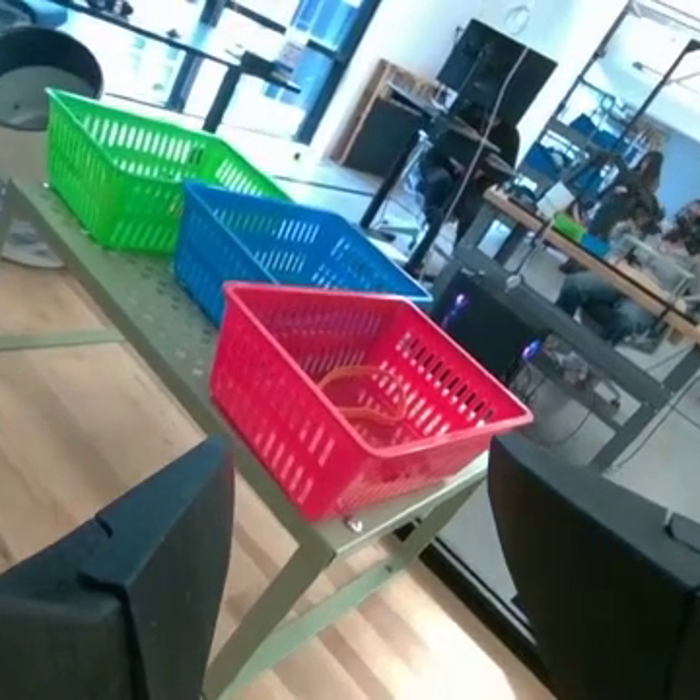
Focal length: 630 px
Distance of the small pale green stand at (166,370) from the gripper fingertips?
The small pale green stand at (166,370) is located 9.3 in from the end effector's fingertips.
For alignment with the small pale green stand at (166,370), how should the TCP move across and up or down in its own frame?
The in-plane displacement from the gripper axis to the small pale green stand at (166,370) amounts to 3.5 in to the left and 2.8 in down.
